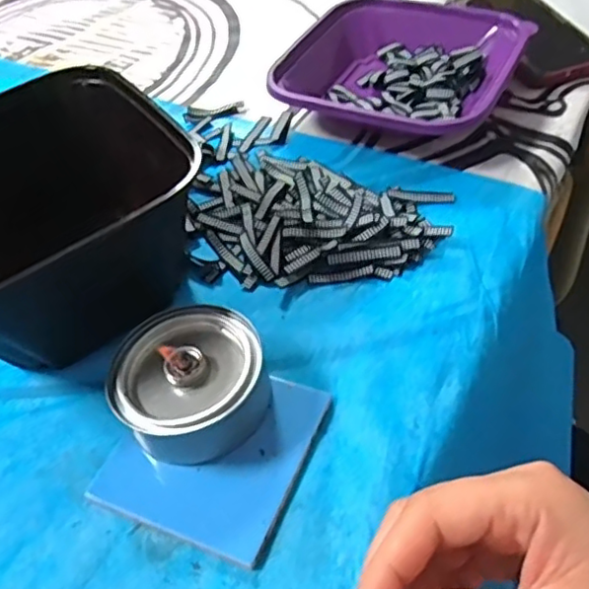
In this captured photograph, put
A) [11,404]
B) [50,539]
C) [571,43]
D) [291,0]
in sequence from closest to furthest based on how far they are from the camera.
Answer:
[50,539]
[11,404]
[571,43]
[291,0]

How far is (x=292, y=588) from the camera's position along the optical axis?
0.307 metres

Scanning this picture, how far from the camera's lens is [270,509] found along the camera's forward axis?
12.91 inches

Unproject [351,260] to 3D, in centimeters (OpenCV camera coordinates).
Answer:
(4.0, -2.3, 43.8)

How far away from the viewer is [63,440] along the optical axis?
0.382m

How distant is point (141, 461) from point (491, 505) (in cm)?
21.7

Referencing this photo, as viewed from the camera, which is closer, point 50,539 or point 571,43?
point 50,539

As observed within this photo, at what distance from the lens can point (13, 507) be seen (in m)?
0.360

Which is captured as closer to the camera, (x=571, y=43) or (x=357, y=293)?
(x=357, y=293)

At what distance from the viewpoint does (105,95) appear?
47.3cm

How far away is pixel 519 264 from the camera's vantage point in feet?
1.416

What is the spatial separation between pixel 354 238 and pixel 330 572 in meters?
0.221

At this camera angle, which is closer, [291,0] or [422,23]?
[422,23]

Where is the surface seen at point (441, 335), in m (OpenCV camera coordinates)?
(0.091, 0.026, 0.390)

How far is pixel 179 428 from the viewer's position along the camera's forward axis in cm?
33.1

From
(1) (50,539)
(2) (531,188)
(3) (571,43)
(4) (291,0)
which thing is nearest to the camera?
(1) (50,539)

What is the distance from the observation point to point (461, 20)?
60.3 centimetres

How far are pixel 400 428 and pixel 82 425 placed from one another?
187 mm

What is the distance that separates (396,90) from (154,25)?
0.367 m

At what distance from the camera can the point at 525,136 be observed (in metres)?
0.524

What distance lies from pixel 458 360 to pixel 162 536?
19.1 centimetres

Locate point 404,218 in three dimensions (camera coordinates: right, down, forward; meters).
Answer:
(0.077, -0.054, 0.445)

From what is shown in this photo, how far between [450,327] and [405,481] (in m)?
0.106
